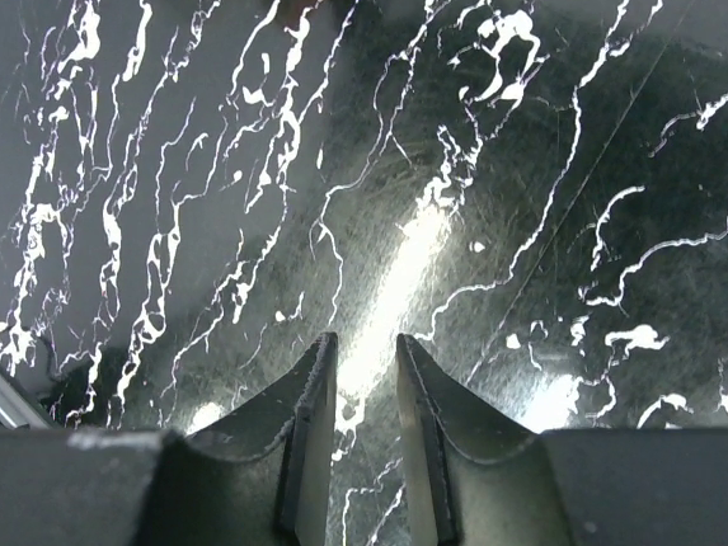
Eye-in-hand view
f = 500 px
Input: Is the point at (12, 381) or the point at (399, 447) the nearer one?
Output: The point at (399, 447)
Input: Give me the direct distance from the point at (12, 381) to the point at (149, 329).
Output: Roughly 19 centimetres
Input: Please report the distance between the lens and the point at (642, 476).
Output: Roughly 3 centimetres
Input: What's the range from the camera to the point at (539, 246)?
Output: Roughly 23 centimetres
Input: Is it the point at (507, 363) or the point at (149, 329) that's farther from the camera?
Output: The point at (149, 329)
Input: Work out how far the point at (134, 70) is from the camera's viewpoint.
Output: Roughly 34 centimetres
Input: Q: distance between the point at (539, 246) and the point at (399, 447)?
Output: Roughly 13 centimetres
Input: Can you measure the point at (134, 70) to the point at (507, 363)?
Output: Roughly 31 centimetres
